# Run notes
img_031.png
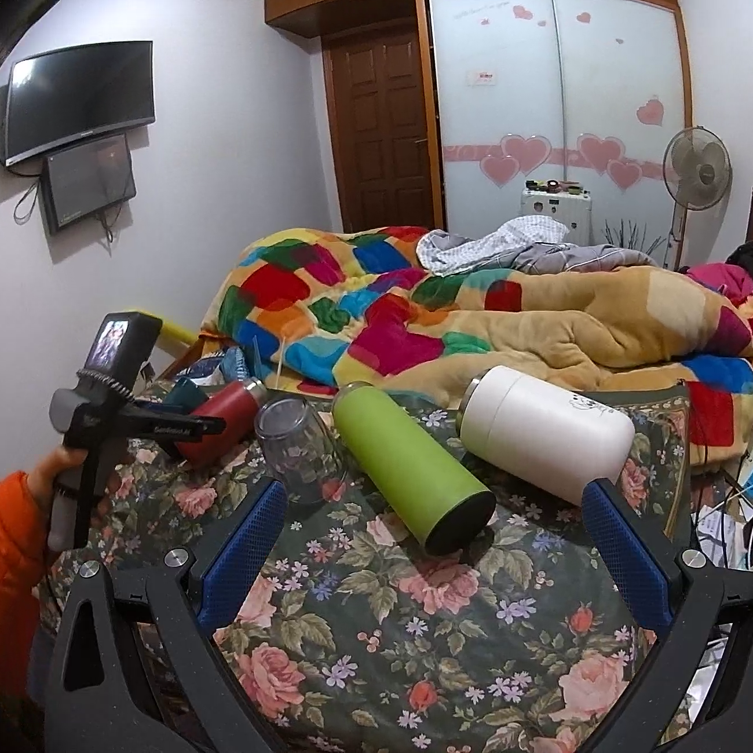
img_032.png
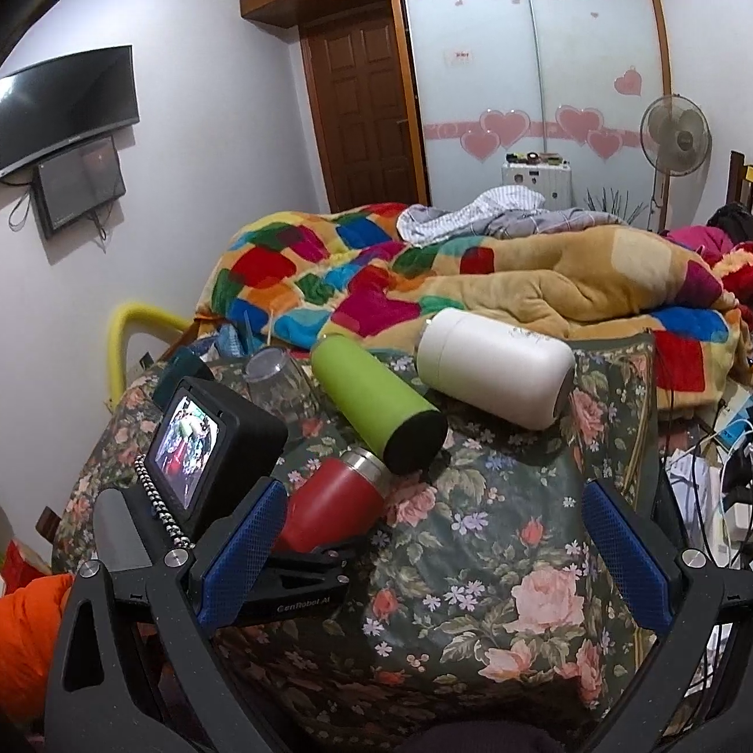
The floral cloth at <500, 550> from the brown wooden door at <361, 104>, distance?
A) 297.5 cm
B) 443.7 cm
A
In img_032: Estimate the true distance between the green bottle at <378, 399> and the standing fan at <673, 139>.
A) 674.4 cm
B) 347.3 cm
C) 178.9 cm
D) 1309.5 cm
C
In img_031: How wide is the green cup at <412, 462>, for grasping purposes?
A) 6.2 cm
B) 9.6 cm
A
